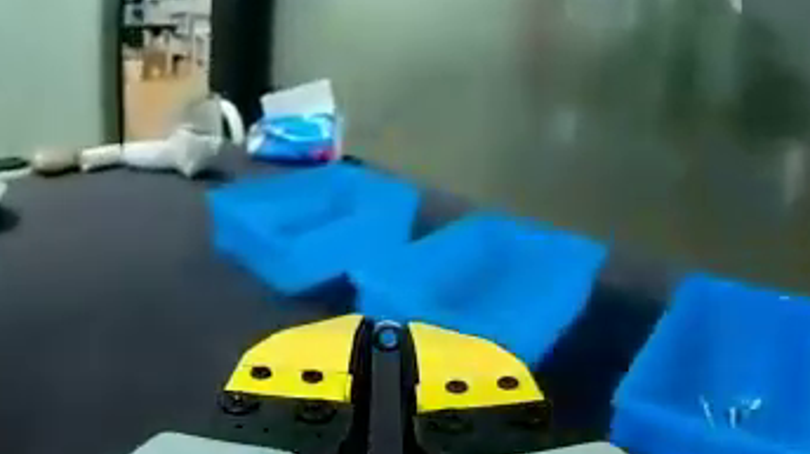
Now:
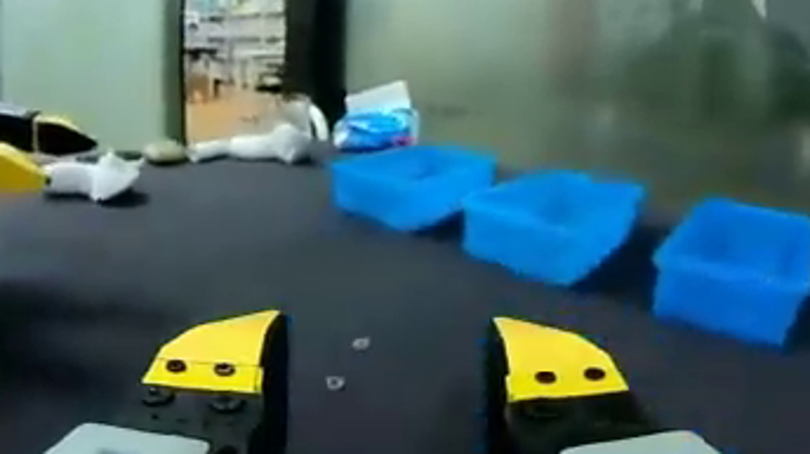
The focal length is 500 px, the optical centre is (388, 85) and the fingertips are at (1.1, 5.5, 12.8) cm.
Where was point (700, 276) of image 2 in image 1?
[683, 433]
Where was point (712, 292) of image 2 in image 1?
[697, 452]
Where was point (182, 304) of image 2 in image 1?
[8, 364]
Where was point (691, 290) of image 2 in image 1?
[668, 443]
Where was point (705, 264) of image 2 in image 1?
[689, 416]
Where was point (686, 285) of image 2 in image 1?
[657, 431]
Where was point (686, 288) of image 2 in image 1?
[656, 433]
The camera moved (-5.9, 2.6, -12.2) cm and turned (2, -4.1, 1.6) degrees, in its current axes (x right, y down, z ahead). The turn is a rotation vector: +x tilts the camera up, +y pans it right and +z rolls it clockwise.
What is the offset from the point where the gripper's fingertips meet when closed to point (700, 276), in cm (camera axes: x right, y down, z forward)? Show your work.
In image 1: (683, 433)
Lens distortion: too large to triangulate
Depth ≈ 27.2 cm
Right of the camera ≈ 21.1 cm
Down from the camera ≈ 12.9 cm
Offset = (right, down, depth) − fingertips = (21.1, 12.9, 27.2) − (1.1, 5.5, 12.8) = (20.0, 7.4, 14.4) cm
Is that point where the fingertips would close? no
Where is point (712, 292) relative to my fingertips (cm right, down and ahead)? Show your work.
In image 1: (697, 452)
Lens distortion: too large to triangulate
Depth ≈ 26.6 cm
Right of the camera ≈ 22.0 cm
Down from the camera ≈ 14.1 cm
Offset = (right, down, depth) − fingertips = (22.0, 14.1, 26.6) − (1.1, 5.5, 12.8) = (20.9, 8.6, 13.8) cm
Is that point where the fingertips would close? no
